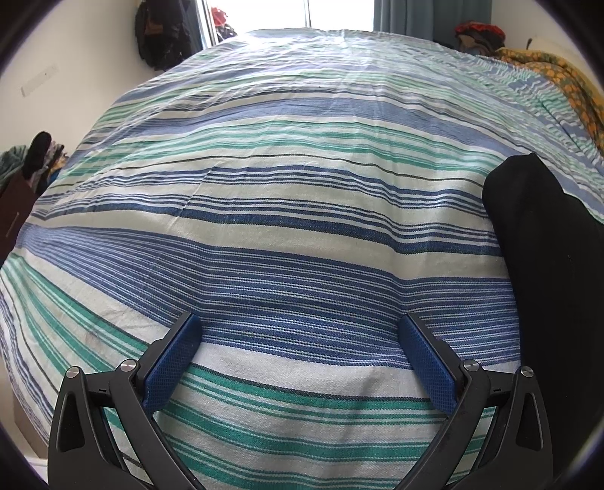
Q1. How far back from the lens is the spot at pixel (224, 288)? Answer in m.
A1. 0.109 meters

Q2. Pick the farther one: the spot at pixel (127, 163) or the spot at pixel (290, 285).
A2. the spot at pixel (127, 163)

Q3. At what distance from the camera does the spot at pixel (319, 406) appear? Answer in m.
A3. 0.074 meters

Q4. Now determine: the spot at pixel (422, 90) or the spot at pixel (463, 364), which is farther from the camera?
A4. the spot at pixel (422, 90)

